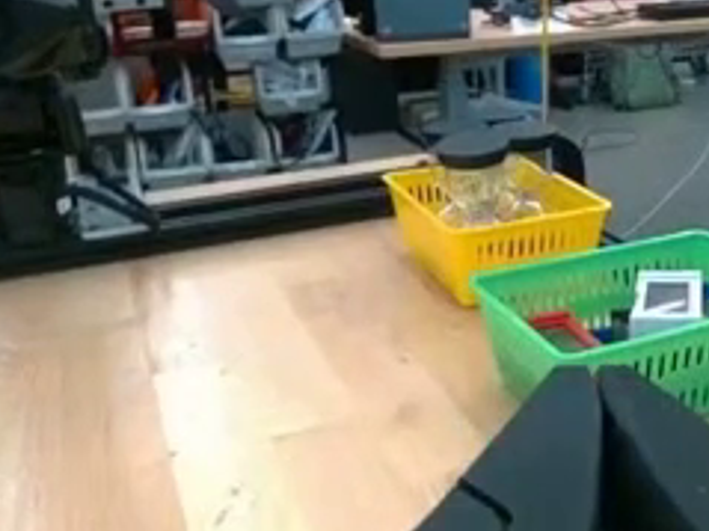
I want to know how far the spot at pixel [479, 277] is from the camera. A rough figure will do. 499 millimetres
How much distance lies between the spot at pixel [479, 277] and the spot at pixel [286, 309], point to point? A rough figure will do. 173 millimetres
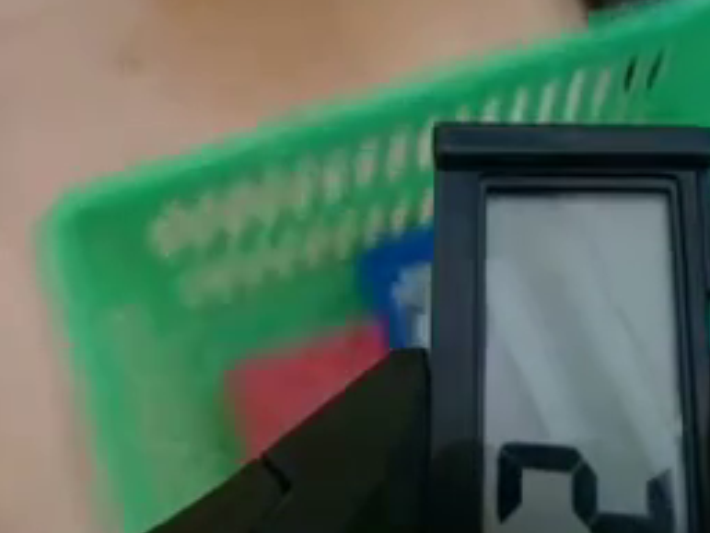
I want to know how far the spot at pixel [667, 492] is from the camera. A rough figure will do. 92 millimetres
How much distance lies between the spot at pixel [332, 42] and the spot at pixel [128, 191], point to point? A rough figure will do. 93 millimetres
